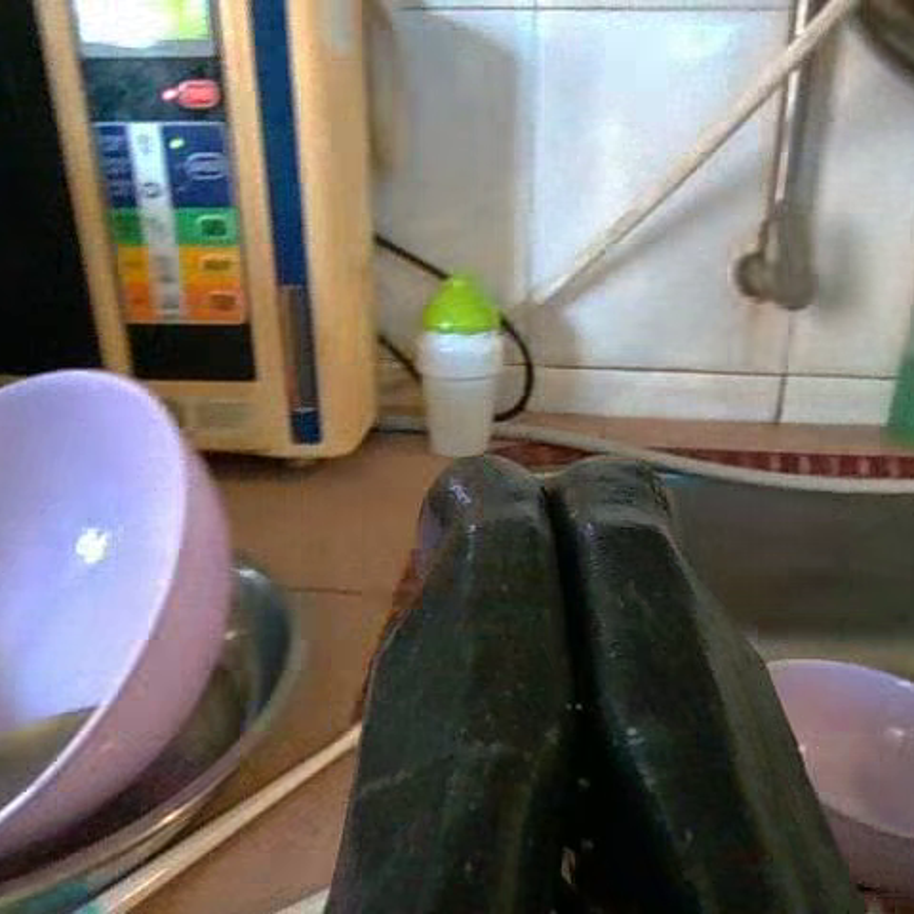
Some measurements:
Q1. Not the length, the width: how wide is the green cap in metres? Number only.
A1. 0.041

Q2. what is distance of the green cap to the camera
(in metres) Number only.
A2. 0.456

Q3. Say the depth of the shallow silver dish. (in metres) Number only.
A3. 0.241

